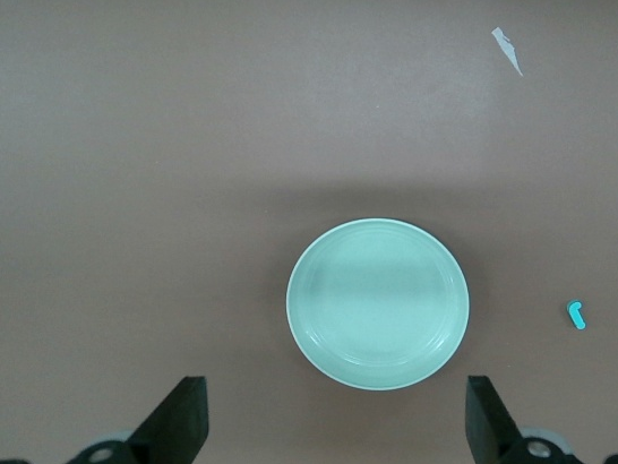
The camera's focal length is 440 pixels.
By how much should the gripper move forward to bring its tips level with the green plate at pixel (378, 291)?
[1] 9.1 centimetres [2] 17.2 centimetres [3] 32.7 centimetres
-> 3
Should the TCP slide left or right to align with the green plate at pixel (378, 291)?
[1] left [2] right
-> 2
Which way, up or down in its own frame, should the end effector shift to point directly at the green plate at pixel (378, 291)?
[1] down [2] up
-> 1
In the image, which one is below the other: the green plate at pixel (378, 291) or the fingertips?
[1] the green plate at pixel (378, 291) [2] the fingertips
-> 2
